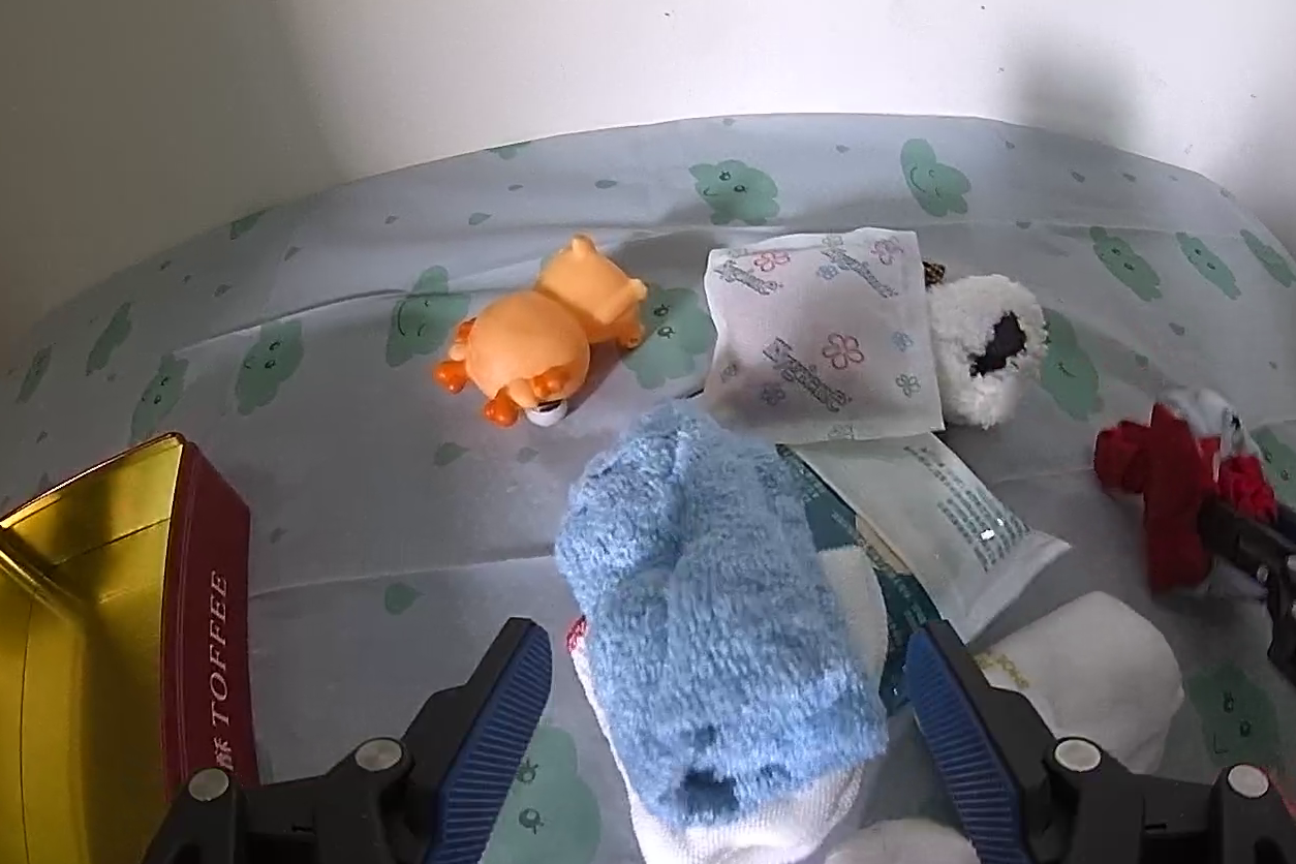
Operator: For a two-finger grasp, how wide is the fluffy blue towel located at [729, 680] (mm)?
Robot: 57 mm.
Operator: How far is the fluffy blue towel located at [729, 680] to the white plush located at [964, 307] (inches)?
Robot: 6.5 in.
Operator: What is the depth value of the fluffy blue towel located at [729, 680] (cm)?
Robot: 11.9 cm.
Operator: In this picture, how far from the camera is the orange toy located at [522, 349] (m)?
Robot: 0.219 m.
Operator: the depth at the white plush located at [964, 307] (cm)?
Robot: 21.8 cm.
